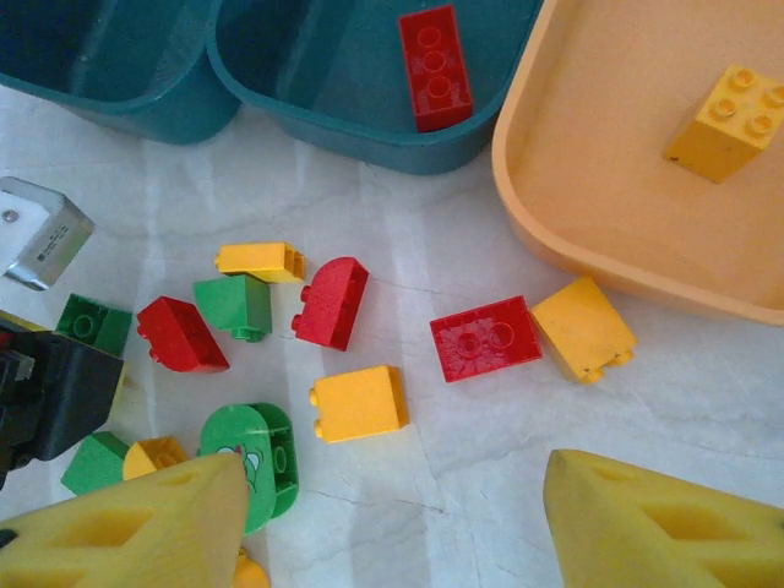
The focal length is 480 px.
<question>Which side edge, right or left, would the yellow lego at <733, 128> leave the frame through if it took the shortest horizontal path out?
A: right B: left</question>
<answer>A</answer>
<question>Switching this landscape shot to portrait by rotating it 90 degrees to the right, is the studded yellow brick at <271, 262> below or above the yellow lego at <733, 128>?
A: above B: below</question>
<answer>A</answer>
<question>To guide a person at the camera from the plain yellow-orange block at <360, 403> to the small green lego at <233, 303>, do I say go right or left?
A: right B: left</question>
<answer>B</answer>
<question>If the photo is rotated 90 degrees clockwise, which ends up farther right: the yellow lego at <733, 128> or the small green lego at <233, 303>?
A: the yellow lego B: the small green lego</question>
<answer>A</answer>
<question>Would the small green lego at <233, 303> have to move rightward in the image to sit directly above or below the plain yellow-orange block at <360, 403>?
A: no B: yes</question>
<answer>B</answer>
